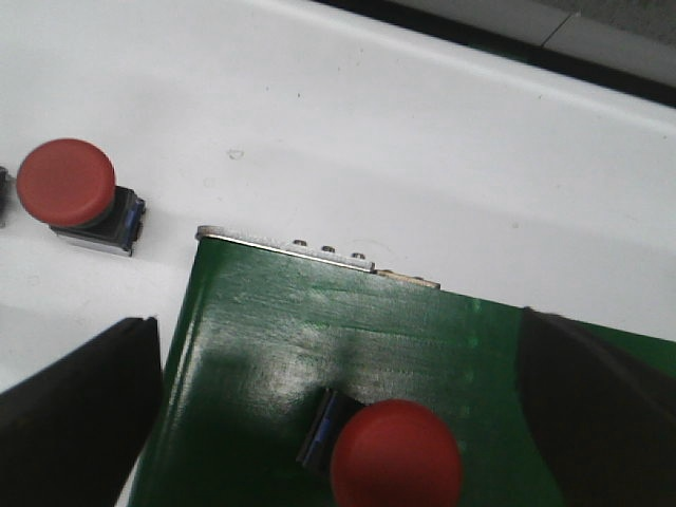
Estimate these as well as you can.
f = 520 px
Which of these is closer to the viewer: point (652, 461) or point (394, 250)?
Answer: point (652, 461)
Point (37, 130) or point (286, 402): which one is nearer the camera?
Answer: point (286, 402)
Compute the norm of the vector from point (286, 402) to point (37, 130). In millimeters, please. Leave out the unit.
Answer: 210
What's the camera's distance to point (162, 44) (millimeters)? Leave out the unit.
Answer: 320
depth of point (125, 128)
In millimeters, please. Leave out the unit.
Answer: 302
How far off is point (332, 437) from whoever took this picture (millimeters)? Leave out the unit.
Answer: 206
